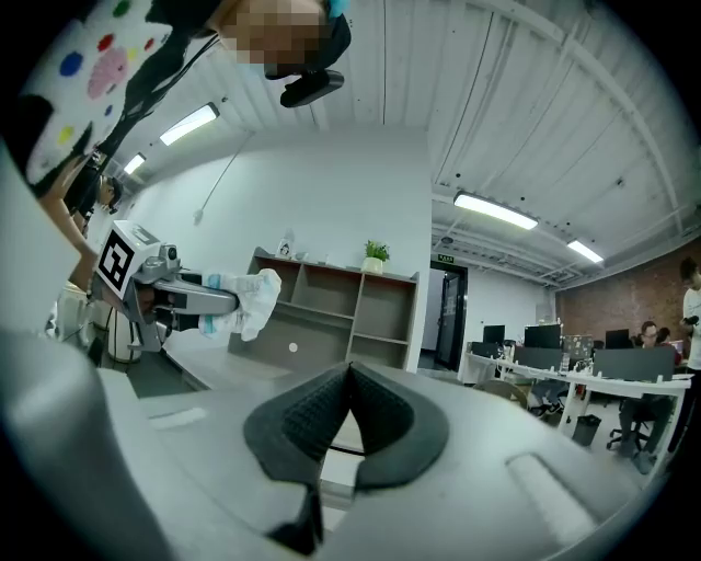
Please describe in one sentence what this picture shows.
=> The picture, taken through a wide-angle lens on a gripper, shows an office in which a second gripper device holds a crumpled white item near a shelving unit, while people are present at the left and by the desks on the right.
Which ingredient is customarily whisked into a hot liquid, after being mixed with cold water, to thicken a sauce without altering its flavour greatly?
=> Cornflour (cornstarch).
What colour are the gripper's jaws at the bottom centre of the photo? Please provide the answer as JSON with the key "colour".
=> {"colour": "black"}
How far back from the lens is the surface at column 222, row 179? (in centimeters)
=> 127.4 cm
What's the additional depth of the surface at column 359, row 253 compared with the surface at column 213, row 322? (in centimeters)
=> 74.4 cm
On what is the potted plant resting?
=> The potted plant is on top of the shelving unit.
